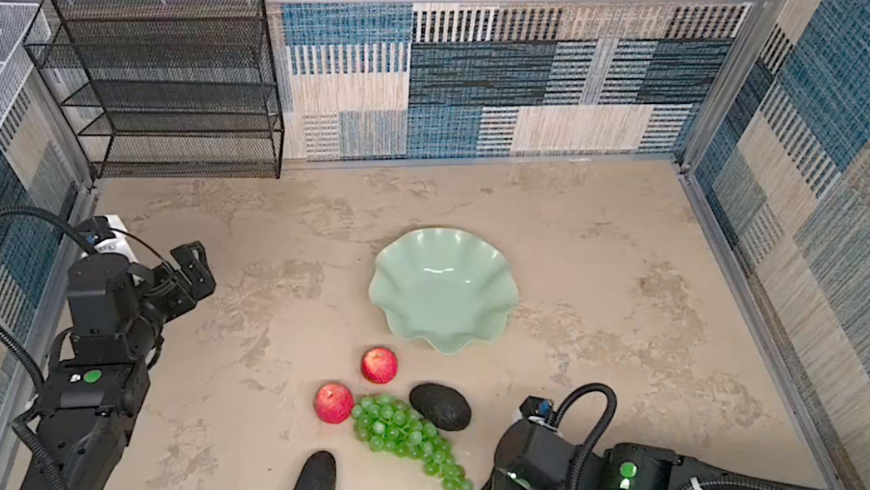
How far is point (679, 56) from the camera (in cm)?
110.2
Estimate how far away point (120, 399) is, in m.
0.561
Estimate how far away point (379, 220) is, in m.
1.153
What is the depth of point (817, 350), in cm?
93.6
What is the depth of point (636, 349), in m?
0.982
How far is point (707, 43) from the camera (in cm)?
108.3
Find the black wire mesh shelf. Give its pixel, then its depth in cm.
(141, 82), 112.5 cm
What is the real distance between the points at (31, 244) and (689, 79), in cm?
119.7
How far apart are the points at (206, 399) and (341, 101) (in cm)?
57.4
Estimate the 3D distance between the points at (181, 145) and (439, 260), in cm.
55.6
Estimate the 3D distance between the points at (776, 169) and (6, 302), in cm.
125.5
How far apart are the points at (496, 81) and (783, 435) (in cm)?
71.0
